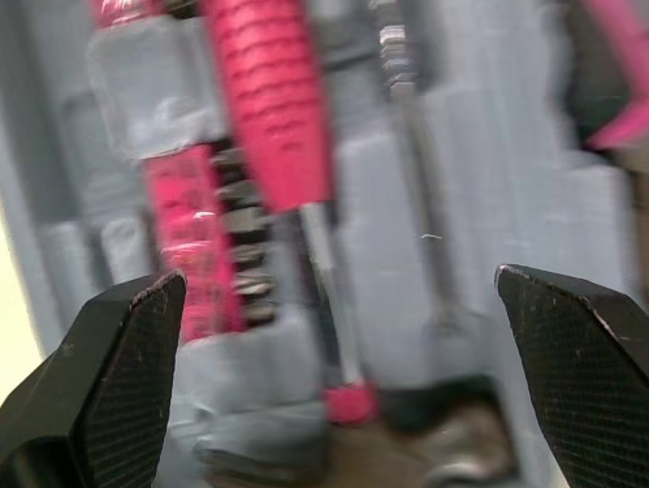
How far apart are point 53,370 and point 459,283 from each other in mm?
92

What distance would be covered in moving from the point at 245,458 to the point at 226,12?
11.3 cm

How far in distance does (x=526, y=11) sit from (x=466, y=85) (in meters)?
0.020

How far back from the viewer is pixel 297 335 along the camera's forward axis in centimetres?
12.7

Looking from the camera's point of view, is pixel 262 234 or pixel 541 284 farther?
pixel 262 234

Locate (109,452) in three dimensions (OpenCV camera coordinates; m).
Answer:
(-0.027, 0.026, 0.062)

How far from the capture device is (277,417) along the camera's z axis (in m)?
0.134

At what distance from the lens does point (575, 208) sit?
0.389ft

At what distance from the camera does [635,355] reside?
0.066 metres

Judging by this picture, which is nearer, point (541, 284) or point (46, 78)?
point (541, 284)

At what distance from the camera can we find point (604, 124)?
115 millimetres

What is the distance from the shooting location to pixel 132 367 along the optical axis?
0.230ft

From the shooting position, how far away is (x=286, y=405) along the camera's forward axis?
0.435 ft

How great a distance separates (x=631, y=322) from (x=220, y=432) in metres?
0.106

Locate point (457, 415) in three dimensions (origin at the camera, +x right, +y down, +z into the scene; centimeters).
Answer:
(3.3, 4.3, 12.7)

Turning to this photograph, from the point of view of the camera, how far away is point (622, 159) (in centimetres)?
11.7

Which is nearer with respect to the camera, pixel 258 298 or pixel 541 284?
pixel 541 284

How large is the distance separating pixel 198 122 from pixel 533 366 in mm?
89

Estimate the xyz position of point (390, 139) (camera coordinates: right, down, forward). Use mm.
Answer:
(16, -24, 121)

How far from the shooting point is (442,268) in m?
0.125

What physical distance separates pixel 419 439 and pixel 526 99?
0.277 ft
